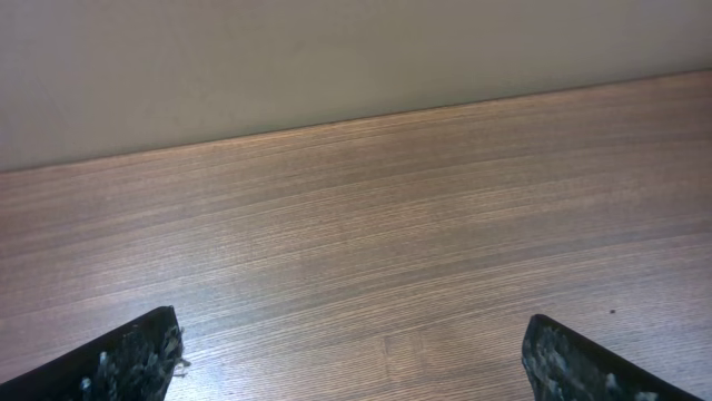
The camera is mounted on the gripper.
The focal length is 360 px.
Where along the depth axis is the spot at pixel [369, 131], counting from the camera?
49.3 cm
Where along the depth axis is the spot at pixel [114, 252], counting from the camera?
42.1 cm
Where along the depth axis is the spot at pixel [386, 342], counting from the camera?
37.0 cm
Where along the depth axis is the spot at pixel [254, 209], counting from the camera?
44.2 cm
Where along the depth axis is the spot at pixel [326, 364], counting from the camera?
36.1 cm
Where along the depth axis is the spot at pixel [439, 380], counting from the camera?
35.3 cm
